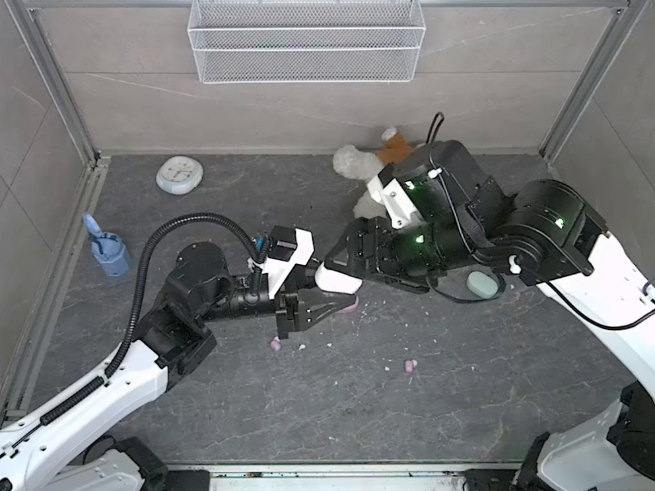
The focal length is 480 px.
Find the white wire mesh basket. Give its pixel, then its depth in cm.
(230, 47), 95.6 cm
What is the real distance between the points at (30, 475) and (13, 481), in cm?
1.3
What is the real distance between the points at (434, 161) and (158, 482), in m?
0.574
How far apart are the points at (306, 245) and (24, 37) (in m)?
0.799
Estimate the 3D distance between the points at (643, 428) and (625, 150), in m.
0.727
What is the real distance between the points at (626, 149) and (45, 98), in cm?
125.6
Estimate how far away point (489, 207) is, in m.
0.443
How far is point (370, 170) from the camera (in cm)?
107.7
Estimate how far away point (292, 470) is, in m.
0.784
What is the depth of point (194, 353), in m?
0.564
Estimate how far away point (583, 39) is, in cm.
102.9
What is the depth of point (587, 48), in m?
1.049
